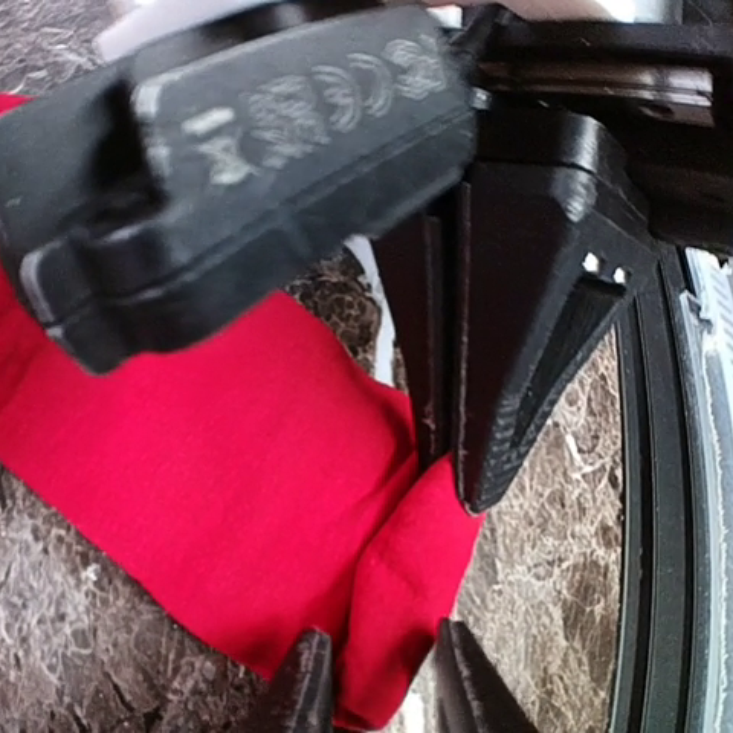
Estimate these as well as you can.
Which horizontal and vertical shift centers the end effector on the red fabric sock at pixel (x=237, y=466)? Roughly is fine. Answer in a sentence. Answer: Move 3 centimeters left and 2 centimeters up.
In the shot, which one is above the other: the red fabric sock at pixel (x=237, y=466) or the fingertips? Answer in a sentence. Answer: The red fabric sock at pixel (x=237, y=466) appears above the fingertips in the shot.
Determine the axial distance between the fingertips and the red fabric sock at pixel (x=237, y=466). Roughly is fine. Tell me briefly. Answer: Around 3 centimeters forward.
